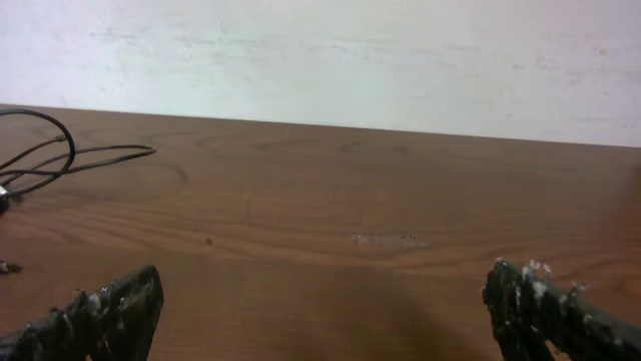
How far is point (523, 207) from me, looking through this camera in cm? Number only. 41.5
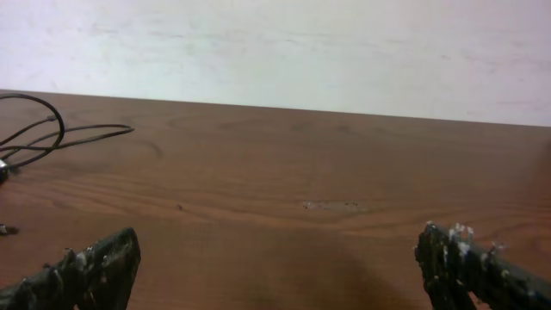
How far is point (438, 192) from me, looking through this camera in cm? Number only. 38.6
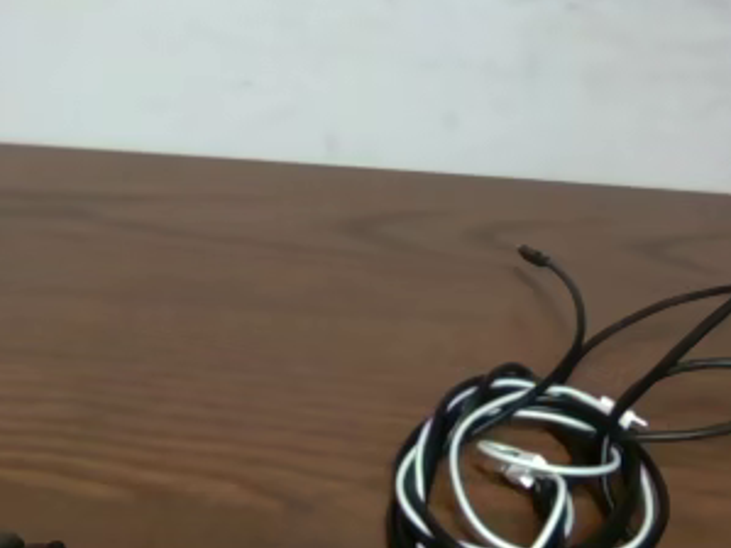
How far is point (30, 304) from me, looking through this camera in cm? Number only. 44.5
